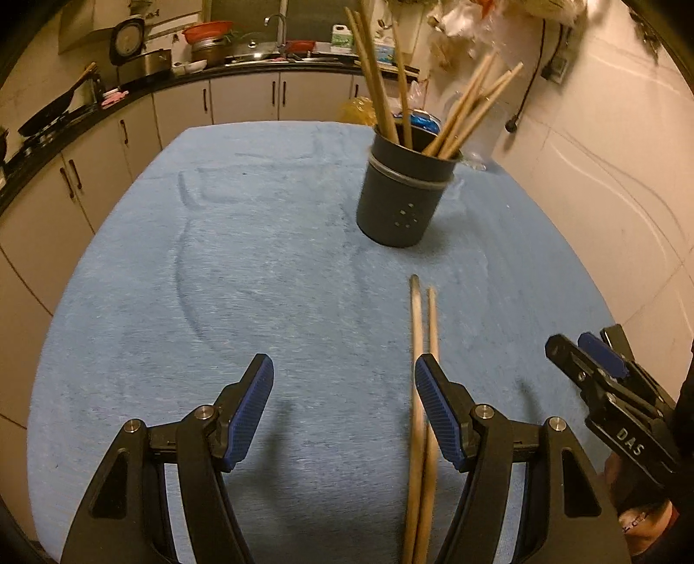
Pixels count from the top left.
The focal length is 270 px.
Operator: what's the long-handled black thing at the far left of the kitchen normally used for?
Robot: frying food
Operator: how far away is the blue tablecloth located at 260,282 from the camera in this shot
Robot: 20.6 centimetres from the camera.
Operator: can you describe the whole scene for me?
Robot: a gripper is reaching over a blue-covered table in a kitchen, with two wooden sticks lying on it and a dark grey holder with more sticks standing further back. behind the table there's a dark counter with pale cabinets, a sink and assorted cookware, and a light tiled wall runs along the right.
Operator: Is the dark grey utensil holder located at 401,204 nearer than 50 centimetres to the camera or not? Reply YES or NO.
Robot: YES
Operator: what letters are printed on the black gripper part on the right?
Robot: the letters das
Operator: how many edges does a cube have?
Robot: a cube has twelve edges.
